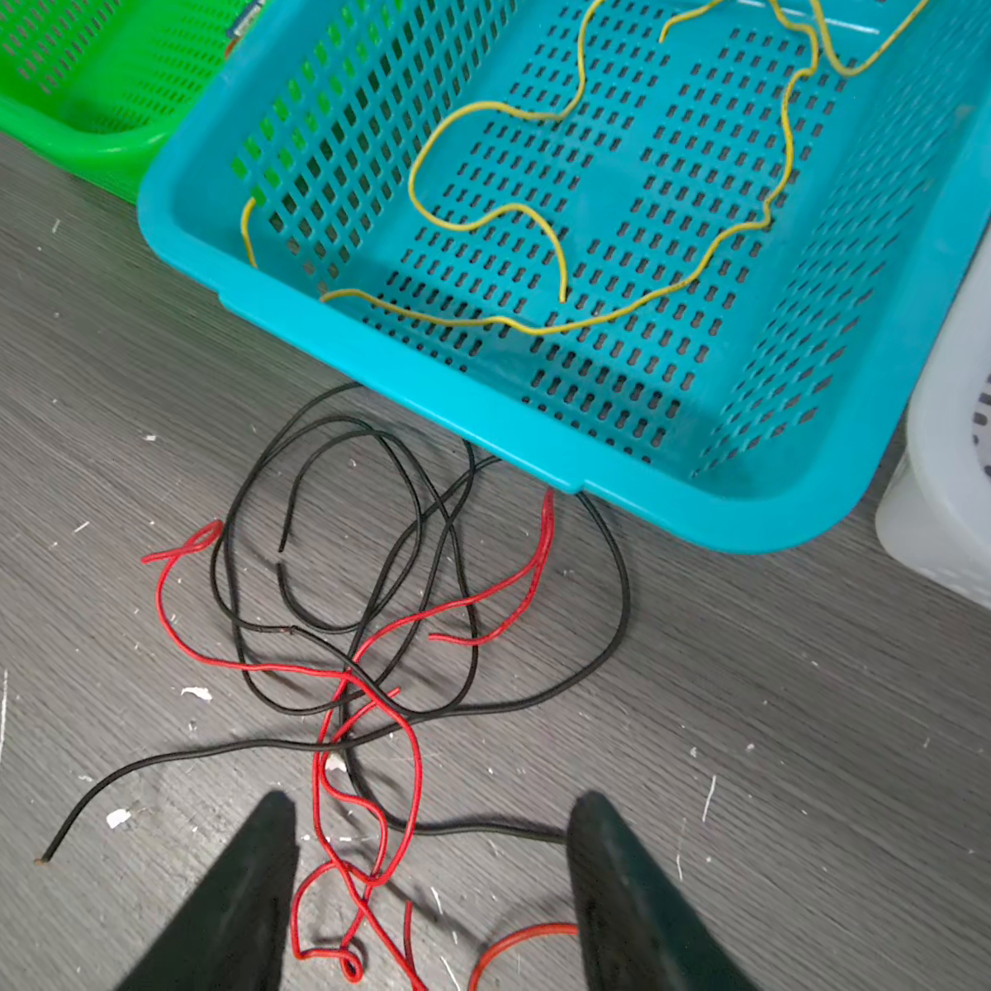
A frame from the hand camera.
Prompt: The gripper should point straight at the blue basket at (710, 404). How far must it move in each in-plane direction? (Unit: cm)
Response: Roughly 11.7 centimetres right and 1.4 centimetres up.

Prompt: How far ahead along the tool axis is the blue basket at (710, 404) from the TCP? (Unit: cm)
Response: Around 17.6 centimetres forward.

